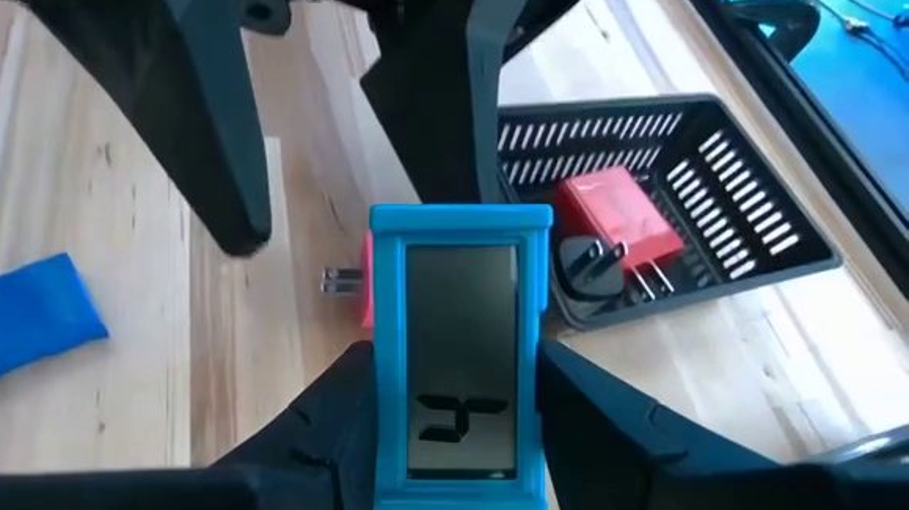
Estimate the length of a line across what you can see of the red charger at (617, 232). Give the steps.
Actual size ~ 5.5 cm
Endpoints: (575, 177), (642, 264)
Apparent size = sqrt((642 - 575)**2 + (264 - 177)**2) = 110 px
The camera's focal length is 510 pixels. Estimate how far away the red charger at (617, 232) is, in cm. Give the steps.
Depth = focal length * actual size / apparent size = 510 * 5.5 / 110 = 25.5 cm
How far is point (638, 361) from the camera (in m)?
0.25
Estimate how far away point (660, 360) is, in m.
0.25
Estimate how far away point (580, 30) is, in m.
0.38
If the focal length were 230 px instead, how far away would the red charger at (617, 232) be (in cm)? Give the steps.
Depth = focal length * actual size / apparent size = 230 * 5.5 / 110 = 11.5 cm
